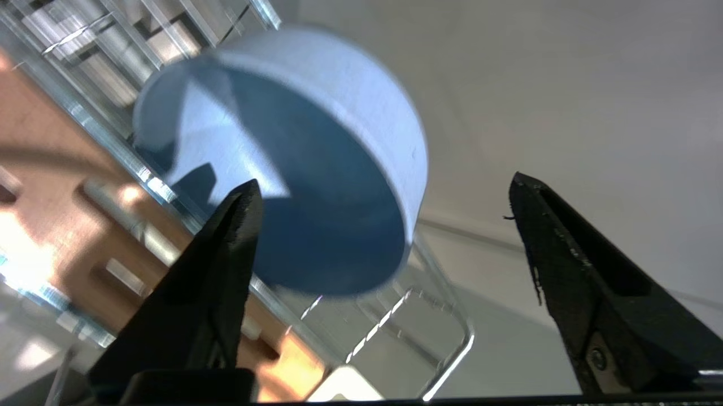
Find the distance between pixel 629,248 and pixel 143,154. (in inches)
11.3 in

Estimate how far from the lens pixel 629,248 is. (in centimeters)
24.3 cm

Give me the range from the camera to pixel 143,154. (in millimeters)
136 mm

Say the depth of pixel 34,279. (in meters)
0.124 m

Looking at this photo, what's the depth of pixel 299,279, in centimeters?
17.9 cm

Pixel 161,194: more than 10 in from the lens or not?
no

